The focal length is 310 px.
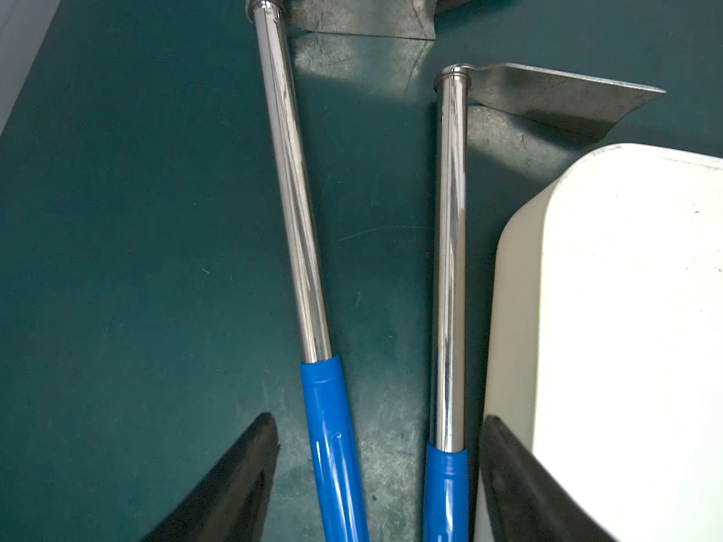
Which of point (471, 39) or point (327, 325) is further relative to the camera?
point (471, 39)

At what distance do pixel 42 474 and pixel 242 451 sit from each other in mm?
221

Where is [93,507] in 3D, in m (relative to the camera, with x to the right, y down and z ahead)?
(-0.166, 0.138, 0.206)

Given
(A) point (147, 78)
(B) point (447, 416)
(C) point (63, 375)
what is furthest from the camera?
(A) point (147, 78)

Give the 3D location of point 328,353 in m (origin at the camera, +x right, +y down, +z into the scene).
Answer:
(-0.020, 0.048, 0.197)

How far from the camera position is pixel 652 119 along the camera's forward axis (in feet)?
0.758

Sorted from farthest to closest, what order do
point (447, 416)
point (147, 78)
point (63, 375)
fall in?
1. point (147, 78)
2. point (63, 375)
3. point (447, 416)

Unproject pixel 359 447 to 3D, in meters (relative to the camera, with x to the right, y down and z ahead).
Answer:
(0.000, 0.109, 0.209)

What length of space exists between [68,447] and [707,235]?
1.506 feet

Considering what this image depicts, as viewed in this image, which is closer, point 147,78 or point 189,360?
point 189,360

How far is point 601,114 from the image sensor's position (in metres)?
0.207

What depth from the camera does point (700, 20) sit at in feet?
0.787

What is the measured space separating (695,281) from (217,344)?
0.346m

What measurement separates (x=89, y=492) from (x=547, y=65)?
0.429 metres

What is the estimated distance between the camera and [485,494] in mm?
92

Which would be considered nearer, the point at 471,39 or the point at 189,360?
the point at 189,360

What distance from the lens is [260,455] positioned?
88mm

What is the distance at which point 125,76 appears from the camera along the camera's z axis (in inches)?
9.33

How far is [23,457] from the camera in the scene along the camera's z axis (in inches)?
8.25

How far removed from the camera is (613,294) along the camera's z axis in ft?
0.701

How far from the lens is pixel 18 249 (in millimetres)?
224

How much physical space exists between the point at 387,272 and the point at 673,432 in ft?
0.730

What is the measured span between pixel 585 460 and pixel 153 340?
299 mm
